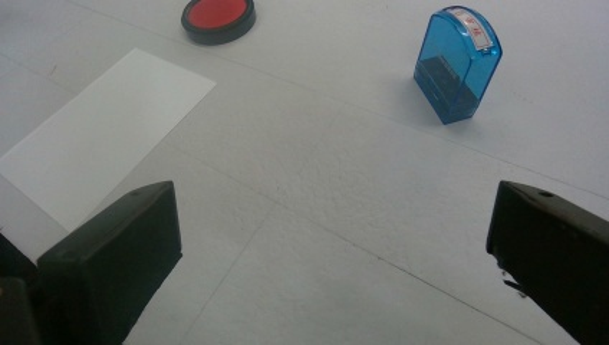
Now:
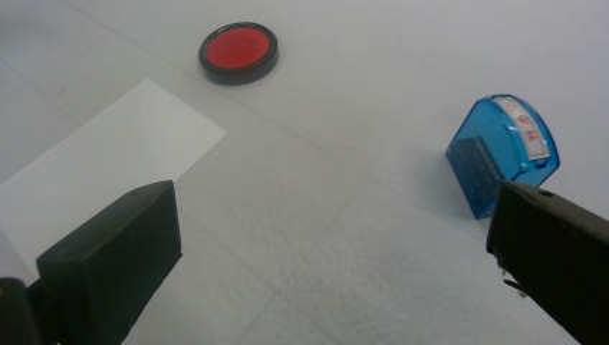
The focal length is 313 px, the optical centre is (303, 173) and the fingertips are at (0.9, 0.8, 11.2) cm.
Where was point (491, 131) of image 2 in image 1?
[445, 38]
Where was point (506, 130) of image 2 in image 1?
[458, 33]
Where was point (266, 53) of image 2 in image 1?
[245, 11]
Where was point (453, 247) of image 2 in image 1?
[426, 149]
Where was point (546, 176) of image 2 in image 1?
[493, 65]
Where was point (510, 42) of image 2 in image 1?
out of view
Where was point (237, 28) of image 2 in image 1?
out of view
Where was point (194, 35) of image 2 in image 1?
[175, 6]
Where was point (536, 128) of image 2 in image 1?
[481, 25]
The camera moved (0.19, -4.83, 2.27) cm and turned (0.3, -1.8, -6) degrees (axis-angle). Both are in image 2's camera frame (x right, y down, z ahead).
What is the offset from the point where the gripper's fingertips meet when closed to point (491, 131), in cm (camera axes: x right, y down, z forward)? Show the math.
Same point in image 1: (445, 38)
Lens distortion: small
With the camera's turn undone = (445, 38) rotated by (-0.3, 1.8, 6) degrees = (470, 54)
Shift in y = 54 - 131 = -77 px
Pixels from centre = 54 - 173 = -119 px
Depth = (focal length * move down - pixels from centre * move ahead) / shift = (313 * (-4.83) - (-119) * 2.27) / (-77) = (-1511.79 - (-270.13)) / (-77) = -1241.66 / (-77) = 16.1 cm
Right of the camera = (x - centre x) * depth / focal length = (491 - 303) * 16.1 / 313 = 9.7 cm
Down from the camera = (y - centre y) * depth / focal length = (131 - 173) * 16.1 / 313 = -2.2 cm
Offset = (right, down, depth) - fingertips = (9.7, -2.2, 16.1) - (0.9, 0.8, 11.2) = (8.8, -3.0, 4.9) cm
Between the fingers? no
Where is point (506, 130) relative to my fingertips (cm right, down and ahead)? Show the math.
Same point in image 1: (458, 33)
Lens distortion: small
With the camera's turn undone = (458, 33) rotated by (-0.3, 1.8, 6) degrees = (484, 50)
Shift in y = 50 - 130 = -80 px
Pixels from centre = 50 - 173 = -123 px
Depth = (focal length * move down - pixels from centre * move ahead) / shift = (313 * (-4.83) - (-123) * 2.27) / (-80) = (-1511.79 - (-279.21)) / (-80) = -1232.58 / (-80) = 15.4 cm
Right of the camera = (x - centre x) * depth / focal length = (506 - 303) * 15.4 / 313 = 10.0 cm
Down from the camera = (y - centre y) * depth / focal length = (130 - 173) * 15.4 / 313 = -2.1 cm
Offset = (right, down, depth) - fingertips = (10.0, -2.1, 15.4) - (0.9, 0.8, 11.2) = (9.1, -2.9, 4.2) cm
Between the fingers? no
